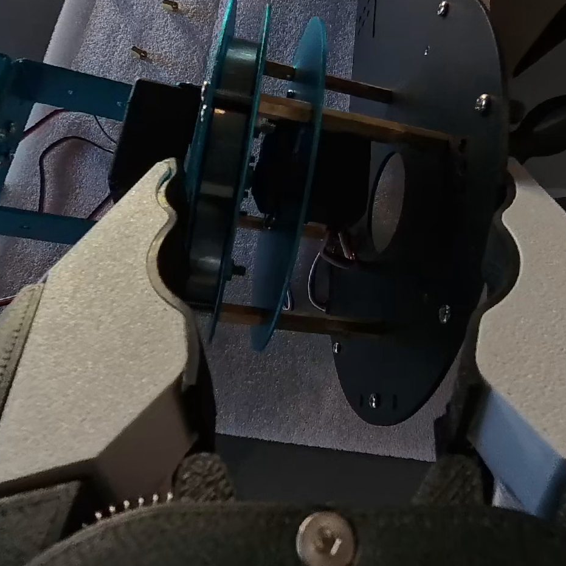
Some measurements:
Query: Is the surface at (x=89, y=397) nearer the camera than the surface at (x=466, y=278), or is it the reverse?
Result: the surface at (x=89, y=397)
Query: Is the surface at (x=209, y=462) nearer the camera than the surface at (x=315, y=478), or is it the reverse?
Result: the surface at (x=209, y=462)
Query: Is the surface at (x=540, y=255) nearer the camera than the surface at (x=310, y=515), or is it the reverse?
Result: the surface at (x=310, y=515)
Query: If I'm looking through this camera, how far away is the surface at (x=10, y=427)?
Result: about 7.4 cm
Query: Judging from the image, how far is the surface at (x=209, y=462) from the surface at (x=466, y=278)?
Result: about 8.1 cm
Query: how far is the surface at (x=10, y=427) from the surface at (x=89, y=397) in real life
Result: about 1.0 cm
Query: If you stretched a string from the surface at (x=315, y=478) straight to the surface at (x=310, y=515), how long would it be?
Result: about 20.2 cm
